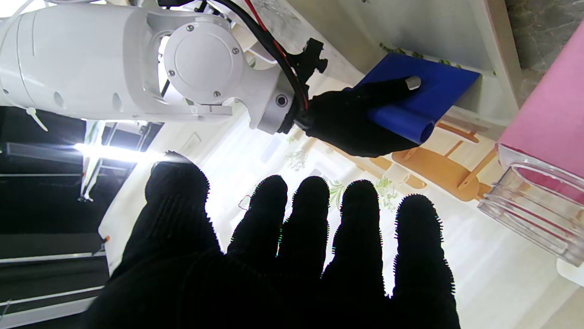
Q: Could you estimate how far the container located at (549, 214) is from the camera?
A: It's roughly 11.4 centimetres from the lens.
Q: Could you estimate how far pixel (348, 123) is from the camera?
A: It's roughly 29.9 centimetres from the lens.
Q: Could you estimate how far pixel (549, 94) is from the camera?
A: It's roughly 11.2 centimetres from the lens.
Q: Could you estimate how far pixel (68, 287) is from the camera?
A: It's roughly 244.1 centimetres from the lens.
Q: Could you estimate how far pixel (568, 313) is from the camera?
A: It's roughly 32.1 centimetres from the lens.
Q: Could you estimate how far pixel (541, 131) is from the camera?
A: It's roughly 11.1 centimetres from the lens.
